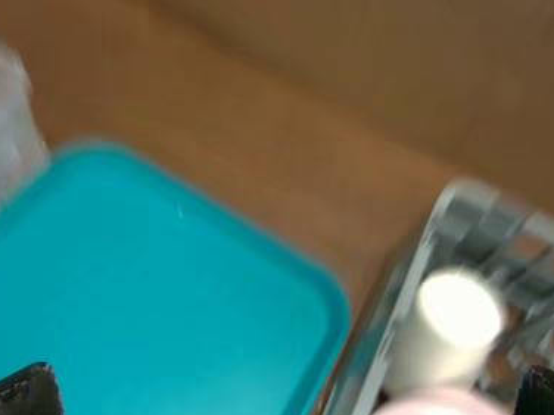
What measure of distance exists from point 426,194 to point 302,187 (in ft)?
0.44

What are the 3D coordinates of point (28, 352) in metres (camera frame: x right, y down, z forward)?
(-0.187, 0.110, 0.361)

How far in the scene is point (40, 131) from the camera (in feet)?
1.57

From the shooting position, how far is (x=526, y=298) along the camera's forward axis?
1.394ft

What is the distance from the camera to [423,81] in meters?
0.48

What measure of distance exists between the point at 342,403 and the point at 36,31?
520 millimetres

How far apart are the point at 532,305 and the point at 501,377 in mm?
77

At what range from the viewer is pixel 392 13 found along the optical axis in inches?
17.49

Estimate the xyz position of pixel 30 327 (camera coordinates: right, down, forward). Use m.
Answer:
(-0.191, 0.093, 0.371)

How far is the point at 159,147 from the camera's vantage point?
19.21 inches

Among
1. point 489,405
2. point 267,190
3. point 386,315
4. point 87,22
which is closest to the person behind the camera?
point 489,405

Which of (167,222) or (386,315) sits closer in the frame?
(386,315)

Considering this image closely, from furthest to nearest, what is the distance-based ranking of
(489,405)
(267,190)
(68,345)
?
(267,190), (68,345), (489,405)

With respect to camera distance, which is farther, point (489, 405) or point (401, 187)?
point (401, 187)

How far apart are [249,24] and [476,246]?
34.1cm

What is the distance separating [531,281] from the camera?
0.41 meters

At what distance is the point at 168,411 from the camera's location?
35.1 centimetres

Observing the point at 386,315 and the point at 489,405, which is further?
the point at 386,315

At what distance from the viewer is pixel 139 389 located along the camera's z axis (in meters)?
0.36

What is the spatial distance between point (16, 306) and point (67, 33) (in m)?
0.34

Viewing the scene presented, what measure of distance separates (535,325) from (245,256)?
270 mm

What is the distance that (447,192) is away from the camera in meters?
0.38

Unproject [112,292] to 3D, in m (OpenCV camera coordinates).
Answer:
(-0.135, 0.070, 0.396)
